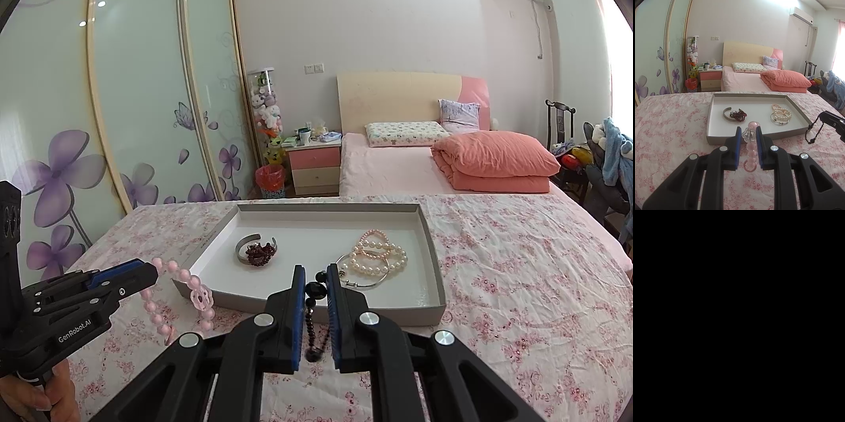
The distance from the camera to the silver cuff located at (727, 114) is 33 centimetres.
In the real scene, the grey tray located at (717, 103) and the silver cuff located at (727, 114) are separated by 7 centimetres, point to point.
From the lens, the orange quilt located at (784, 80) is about 119 centimetres away.
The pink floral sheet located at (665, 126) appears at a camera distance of 25 centimetres.
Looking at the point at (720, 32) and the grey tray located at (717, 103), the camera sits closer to the grey tray located at (717, 103).
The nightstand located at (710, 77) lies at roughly 188 centimetres from the camera.
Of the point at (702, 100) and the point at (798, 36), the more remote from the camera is the point at (798, 36).
